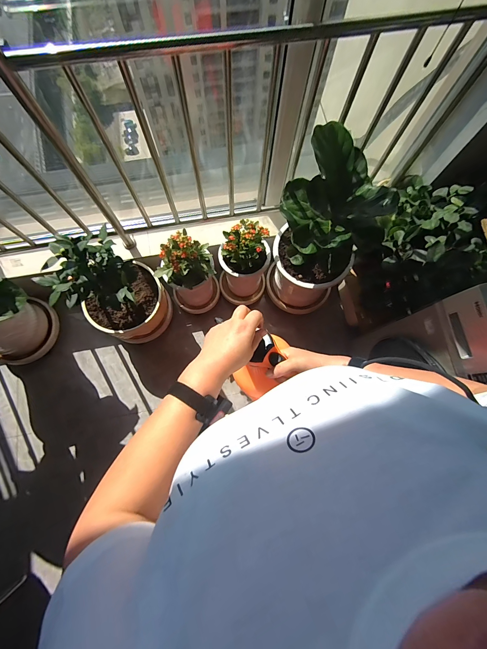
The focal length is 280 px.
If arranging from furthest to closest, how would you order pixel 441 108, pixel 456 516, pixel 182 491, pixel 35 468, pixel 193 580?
pixel 35 468, pixel 441 108, pixel 182 491, pixel 193 580, pixel 456 516

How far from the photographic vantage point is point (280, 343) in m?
0.65

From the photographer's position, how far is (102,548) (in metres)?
0.24

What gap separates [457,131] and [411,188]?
211 millimetres

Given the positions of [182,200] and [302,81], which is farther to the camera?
[182,200]

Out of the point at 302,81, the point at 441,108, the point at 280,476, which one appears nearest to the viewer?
the point at 280,476

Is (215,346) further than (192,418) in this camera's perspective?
Yes

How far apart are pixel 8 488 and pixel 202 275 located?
4.498ft

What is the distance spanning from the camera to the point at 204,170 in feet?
4.30

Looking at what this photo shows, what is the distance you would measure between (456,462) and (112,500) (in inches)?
12.38

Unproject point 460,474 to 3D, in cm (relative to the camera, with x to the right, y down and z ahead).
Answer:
(13.1, 9.1, 16.8)

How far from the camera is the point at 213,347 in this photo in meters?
0.42

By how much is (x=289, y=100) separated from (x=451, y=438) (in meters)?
1.04

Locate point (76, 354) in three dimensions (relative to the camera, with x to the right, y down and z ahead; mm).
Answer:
(-866, 154, 1438)

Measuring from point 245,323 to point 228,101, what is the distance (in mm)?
690

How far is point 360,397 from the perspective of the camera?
0.809 feet

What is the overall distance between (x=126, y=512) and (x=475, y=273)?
1.22 m

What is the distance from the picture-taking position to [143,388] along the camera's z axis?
1.43 meters

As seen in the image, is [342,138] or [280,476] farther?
[342,138]

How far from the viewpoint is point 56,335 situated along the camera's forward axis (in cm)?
142.4

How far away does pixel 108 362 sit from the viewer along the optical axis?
4.719ft

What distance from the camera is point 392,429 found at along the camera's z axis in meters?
0.21

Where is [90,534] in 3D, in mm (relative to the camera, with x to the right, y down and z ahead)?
(-152, 208, 275)
